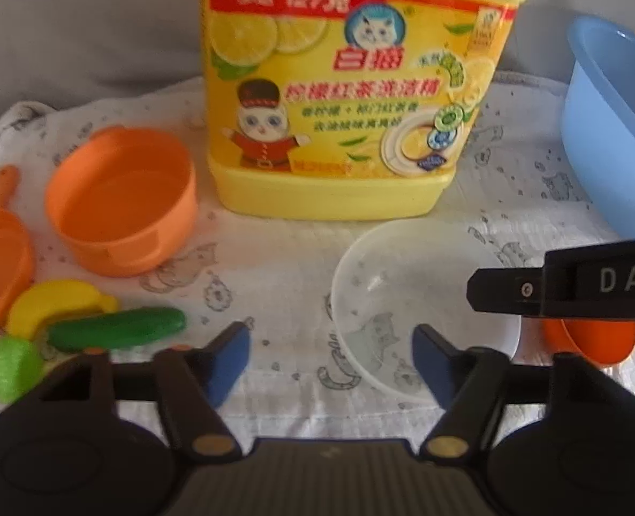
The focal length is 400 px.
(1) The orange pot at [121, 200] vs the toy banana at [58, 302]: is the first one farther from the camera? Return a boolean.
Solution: True
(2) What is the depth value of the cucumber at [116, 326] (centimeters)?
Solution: 17.7 centimeters
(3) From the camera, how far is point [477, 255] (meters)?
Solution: 0.233 meters
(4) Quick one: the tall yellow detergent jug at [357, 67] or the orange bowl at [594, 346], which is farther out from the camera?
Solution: The orange bowl
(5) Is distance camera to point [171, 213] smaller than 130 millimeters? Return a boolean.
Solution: False
